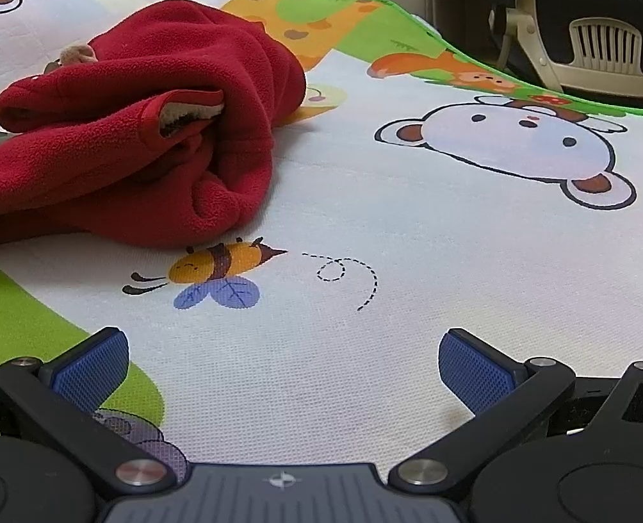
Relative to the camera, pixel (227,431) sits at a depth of 154 mm.
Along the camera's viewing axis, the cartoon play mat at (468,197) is 278 mm out.
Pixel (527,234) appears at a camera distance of 243 mm.
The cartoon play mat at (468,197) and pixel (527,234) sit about 49 mm from each other.
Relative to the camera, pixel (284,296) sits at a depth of 214 mm.
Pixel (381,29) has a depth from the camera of 731 mm.
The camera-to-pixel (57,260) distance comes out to 250 mm.
